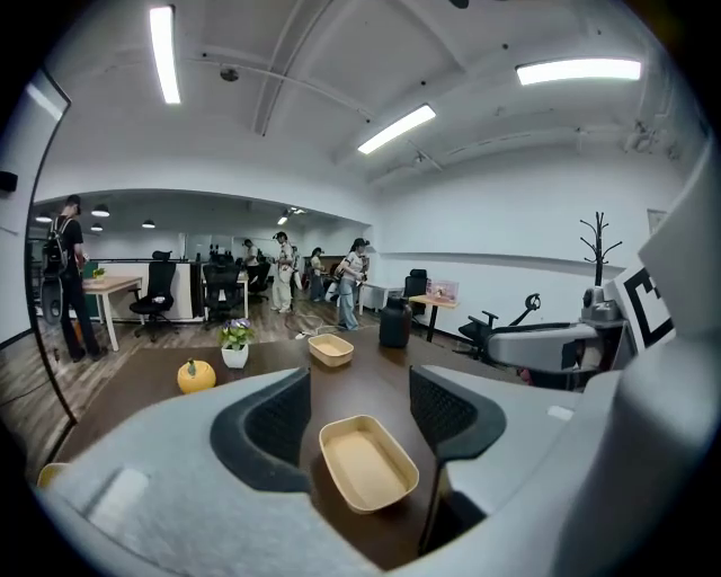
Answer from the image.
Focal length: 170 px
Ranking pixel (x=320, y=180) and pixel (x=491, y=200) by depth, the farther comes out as pixel (x=320, y=180).
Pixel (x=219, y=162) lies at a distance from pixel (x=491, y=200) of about 4.21 metres.
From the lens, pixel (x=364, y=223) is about 3.77 metres away.
